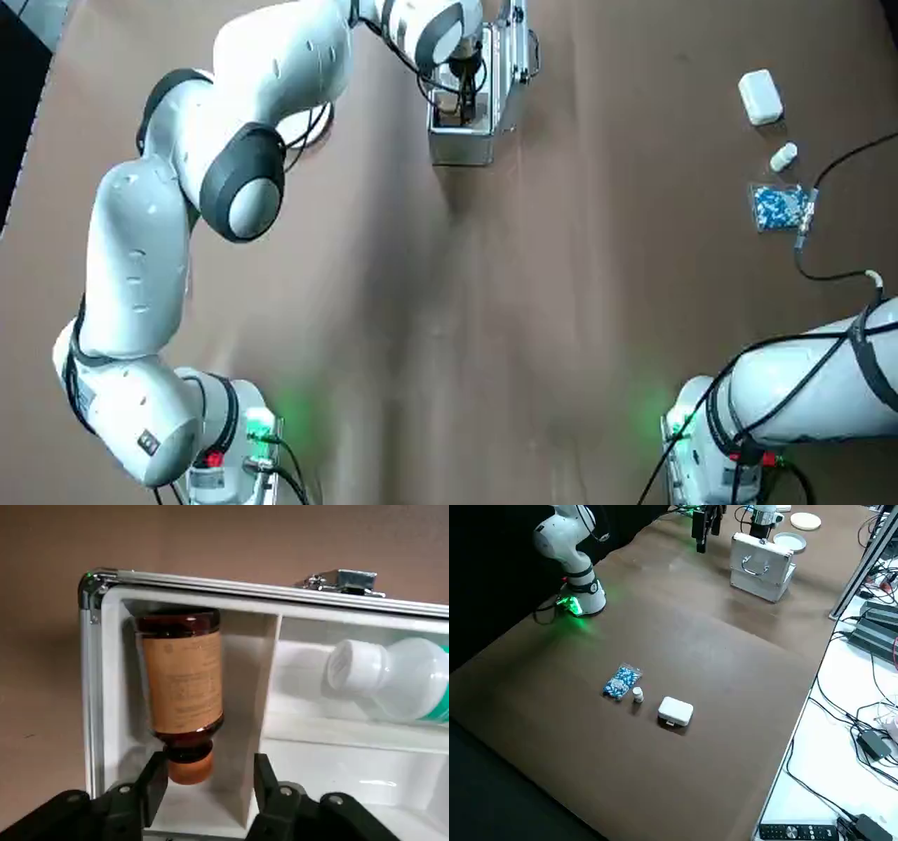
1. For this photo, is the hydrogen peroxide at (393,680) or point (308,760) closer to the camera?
hydrogen peroxide at (393,680)
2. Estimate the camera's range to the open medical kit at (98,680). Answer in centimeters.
13.6
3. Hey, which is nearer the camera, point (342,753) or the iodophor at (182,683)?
iodophor at (182,683)
